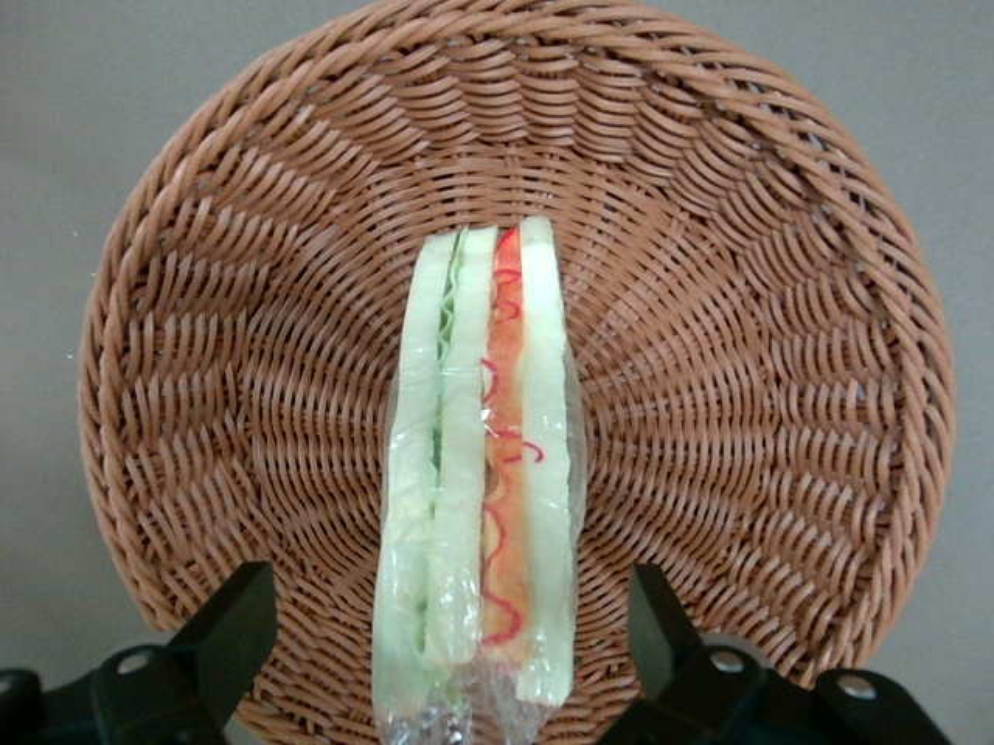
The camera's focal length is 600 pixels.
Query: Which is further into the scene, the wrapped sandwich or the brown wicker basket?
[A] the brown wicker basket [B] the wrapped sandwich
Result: [A] the brown wicker basket
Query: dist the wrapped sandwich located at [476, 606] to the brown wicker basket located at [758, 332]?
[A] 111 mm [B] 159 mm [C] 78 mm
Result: [B] 159 mm
